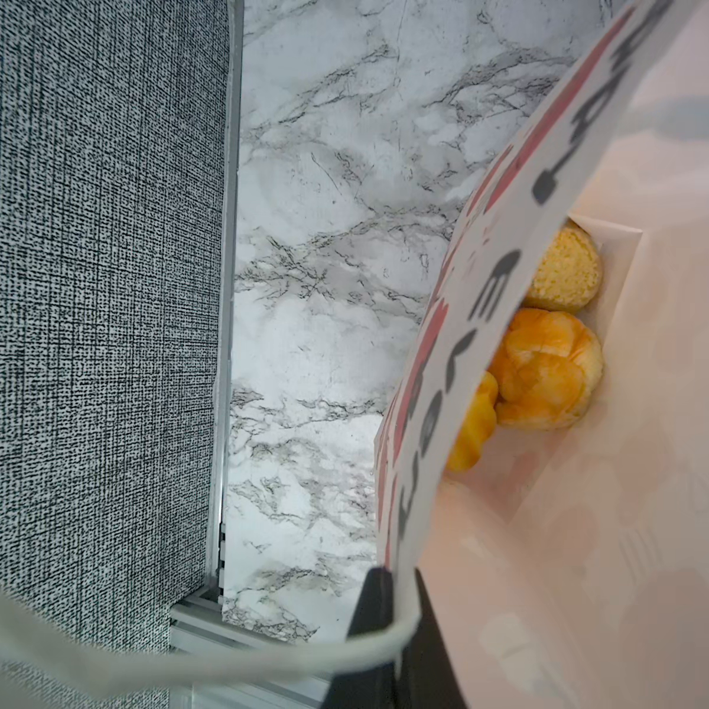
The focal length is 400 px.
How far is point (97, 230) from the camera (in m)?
0.343
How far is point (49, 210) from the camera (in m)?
0.308
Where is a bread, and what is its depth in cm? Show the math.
Location: (545, 367)
Opposite edges: (539, 429), (552, 312)
Size in the image = √((552 - 539)² + (429 - 312)²) = 118 px
Real size ≈ 5.9 cm
Depth = focal length × real size / size in the image = 400 × 5.9 / 118 = 20.0 cm
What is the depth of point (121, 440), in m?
0.374
